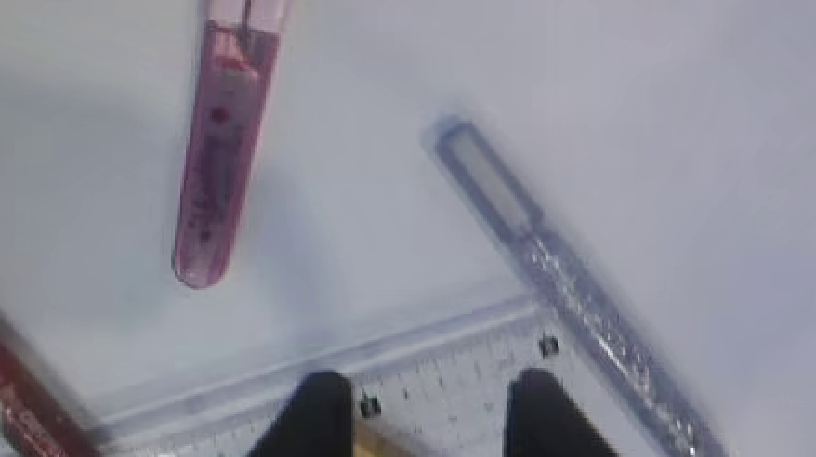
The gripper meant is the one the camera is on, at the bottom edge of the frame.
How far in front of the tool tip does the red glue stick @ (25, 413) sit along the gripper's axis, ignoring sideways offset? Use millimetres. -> Approx. 96 mm.
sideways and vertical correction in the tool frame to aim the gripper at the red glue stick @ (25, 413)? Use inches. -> You'd move 4.0 in left and 2.5 in down.
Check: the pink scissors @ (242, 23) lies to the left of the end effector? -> Yes
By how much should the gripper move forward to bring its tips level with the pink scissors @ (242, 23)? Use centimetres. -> About 12.6 cm, forward only.
